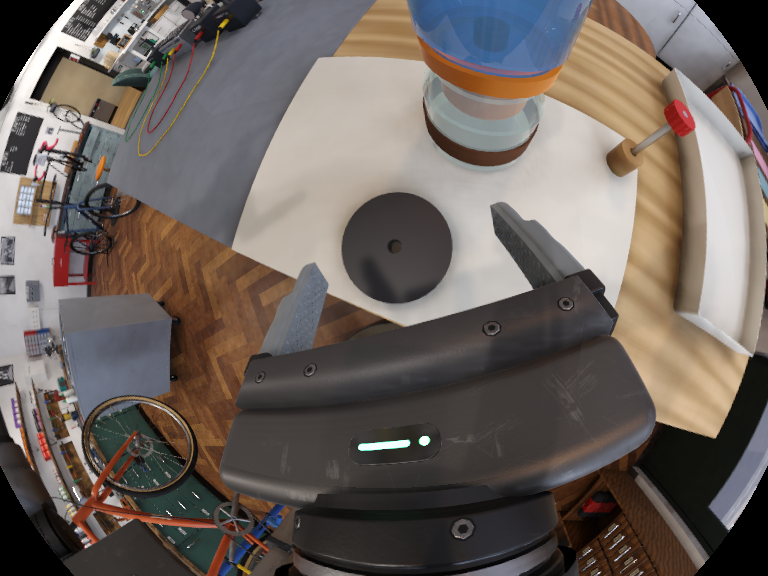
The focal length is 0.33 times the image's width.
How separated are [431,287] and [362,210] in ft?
0.306

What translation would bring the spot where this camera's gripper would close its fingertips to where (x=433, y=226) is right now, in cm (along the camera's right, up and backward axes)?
(3.1, 2.8, -6.1)

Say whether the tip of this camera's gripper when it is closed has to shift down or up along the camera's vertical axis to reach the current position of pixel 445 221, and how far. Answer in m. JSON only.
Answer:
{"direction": "up", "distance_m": 0.032}

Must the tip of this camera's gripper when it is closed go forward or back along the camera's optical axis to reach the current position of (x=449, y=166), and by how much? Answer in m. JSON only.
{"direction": "forward", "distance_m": 0.071}

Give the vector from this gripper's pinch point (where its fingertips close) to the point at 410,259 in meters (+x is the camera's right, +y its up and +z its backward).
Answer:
(0.011, -0.001, -0.067)

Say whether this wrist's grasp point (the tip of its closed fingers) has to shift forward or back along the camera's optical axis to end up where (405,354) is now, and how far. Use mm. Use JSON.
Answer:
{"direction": "back", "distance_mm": 89}

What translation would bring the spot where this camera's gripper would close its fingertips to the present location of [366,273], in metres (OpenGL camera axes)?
(-0.027, -0.012, -0.076)

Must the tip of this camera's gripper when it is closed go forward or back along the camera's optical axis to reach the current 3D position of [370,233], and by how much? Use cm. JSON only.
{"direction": "forward", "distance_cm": 7.4}

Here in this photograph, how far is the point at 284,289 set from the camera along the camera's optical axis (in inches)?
49.43

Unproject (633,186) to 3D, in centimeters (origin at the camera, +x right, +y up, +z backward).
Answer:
(27.9, 11.4, -17.0)

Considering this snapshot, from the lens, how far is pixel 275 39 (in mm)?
283

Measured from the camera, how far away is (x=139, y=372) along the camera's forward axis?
44.31 inches

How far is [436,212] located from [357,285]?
95 mm

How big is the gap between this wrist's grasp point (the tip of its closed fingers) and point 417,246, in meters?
0.068

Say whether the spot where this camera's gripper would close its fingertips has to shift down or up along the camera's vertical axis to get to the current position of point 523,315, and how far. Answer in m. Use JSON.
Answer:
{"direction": "down", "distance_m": 0.032}

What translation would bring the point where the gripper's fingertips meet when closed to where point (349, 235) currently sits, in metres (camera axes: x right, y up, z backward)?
(-0.043, 0.023, -0.079)

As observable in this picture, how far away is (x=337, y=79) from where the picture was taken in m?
0.244

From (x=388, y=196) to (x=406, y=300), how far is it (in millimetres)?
94

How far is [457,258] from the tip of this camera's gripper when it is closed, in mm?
91

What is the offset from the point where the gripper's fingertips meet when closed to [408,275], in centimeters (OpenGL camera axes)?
(0.9, -1.4, -6.8)
